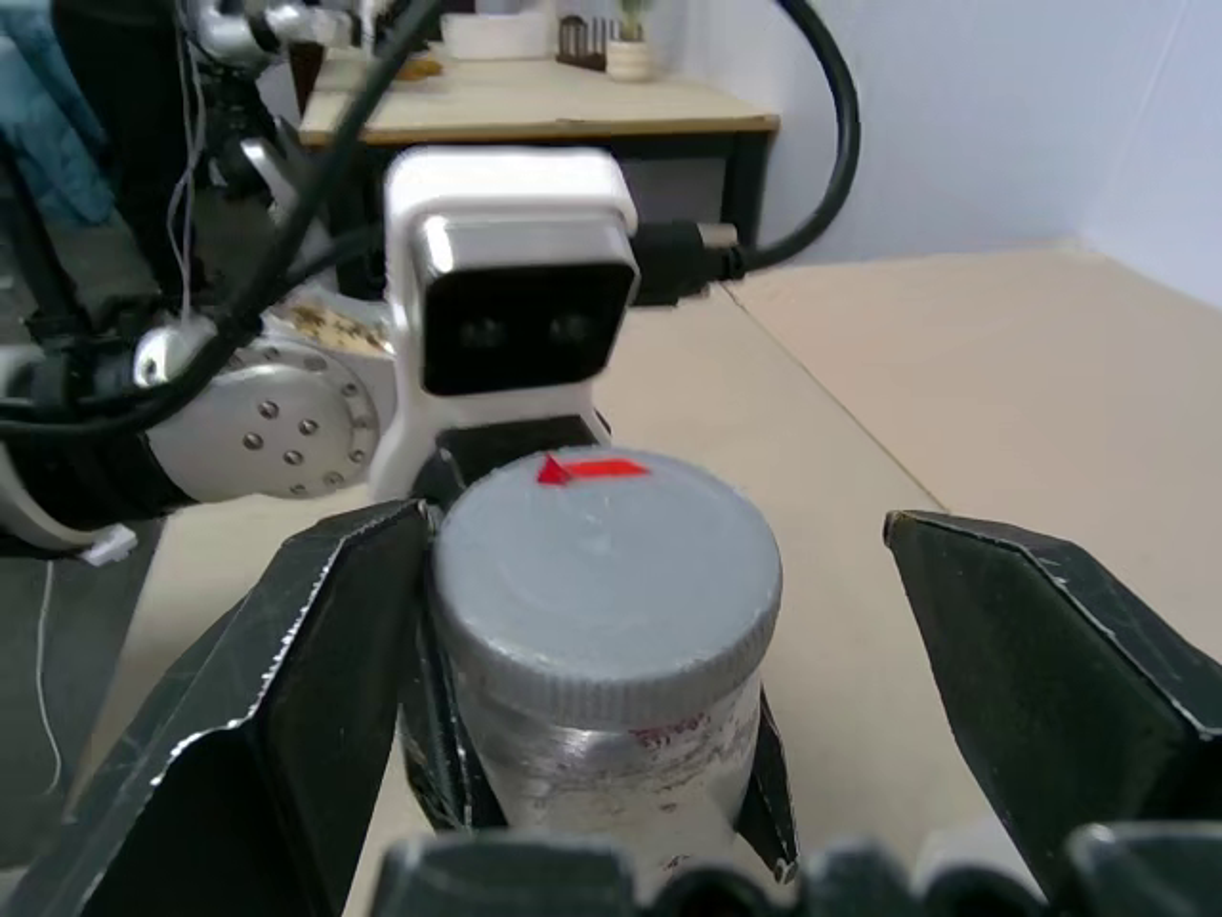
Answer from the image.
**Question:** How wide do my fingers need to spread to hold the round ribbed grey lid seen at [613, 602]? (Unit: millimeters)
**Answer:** 42 mm

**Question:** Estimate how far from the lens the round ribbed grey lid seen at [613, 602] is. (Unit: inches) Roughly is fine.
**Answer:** 4 in

